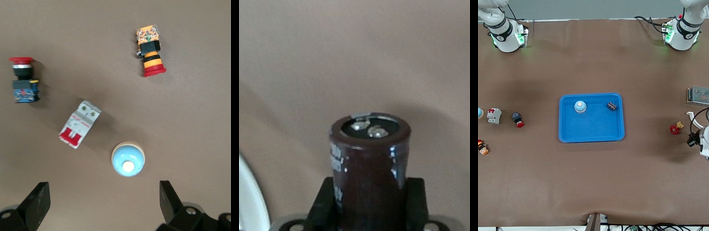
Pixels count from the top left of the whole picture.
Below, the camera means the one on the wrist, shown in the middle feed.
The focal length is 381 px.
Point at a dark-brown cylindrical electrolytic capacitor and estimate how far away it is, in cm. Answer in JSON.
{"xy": [369, 207], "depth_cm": 13.1}
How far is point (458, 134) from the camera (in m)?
0.176
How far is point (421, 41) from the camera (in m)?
0.168
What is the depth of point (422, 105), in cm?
17.6
